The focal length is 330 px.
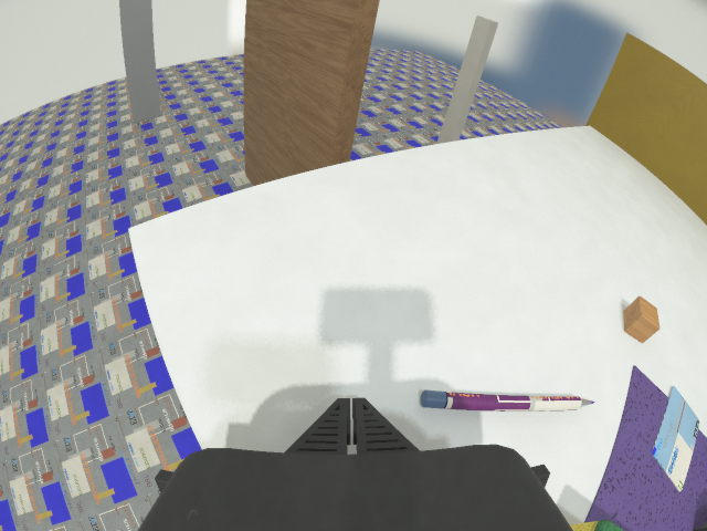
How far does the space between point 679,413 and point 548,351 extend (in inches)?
6.39

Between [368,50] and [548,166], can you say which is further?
[368,50]

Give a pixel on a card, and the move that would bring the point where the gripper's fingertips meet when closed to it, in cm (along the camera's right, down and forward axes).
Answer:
[676,438], offset (26.2, 7.4, 0.3)

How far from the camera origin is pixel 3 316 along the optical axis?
2.810 ft

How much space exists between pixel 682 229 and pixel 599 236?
367mm

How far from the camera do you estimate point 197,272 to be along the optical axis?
0.202 meters

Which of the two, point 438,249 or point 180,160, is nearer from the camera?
point 438,249

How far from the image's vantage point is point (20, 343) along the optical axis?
2.690 feet

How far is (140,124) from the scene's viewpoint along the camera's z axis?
1.972m

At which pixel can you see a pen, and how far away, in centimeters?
(500, 402), 16.3 centimeters

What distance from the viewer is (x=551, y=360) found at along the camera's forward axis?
0.197m

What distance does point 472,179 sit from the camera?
337 mm

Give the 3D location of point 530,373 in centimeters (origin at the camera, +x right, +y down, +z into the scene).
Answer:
(11.5, 7.0, 18.9)

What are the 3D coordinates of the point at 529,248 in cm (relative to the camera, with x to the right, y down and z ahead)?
(16.0, -1.6, 27.5)

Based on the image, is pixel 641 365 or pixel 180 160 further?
pixel 180 160

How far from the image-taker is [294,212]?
0.254 meters

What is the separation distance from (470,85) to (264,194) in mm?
1639

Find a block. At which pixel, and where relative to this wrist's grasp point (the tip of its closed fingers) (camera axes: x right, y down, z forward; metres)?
(641, 320), offset (0.246, -0.019, 0.058)

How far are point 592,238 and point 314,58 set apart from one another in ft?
2.773

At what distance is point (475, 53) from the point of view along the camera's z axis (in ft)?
4.484
